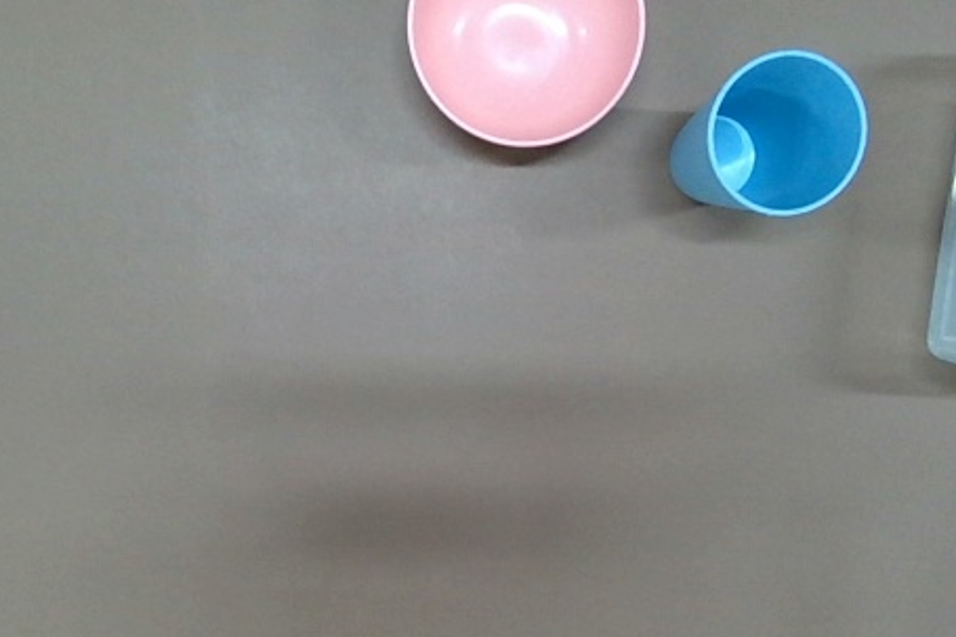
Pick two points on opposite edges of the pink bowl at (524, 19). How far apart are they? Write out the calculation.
True span: about 13.6 cm
Edge pixels: (408, 23), (643, 23)
Span in pixels = 643 - 408 = 235 px
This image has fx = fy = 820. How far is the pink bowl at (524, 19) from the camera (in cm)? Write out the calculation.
Distance = focal length * true span / span in pixels = 820 * 13.6 / 235 = 47.5 cm
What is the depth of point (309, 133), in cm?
52.3
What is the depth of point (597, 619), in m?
0.568
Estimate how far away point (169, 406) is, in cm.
54.5
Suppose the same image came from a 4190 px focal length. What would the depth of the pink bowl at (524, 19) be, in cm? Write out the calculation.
Distance = focal length * true span / span in pixels = 4190 * 13.6 / 235 = 242.5 cm
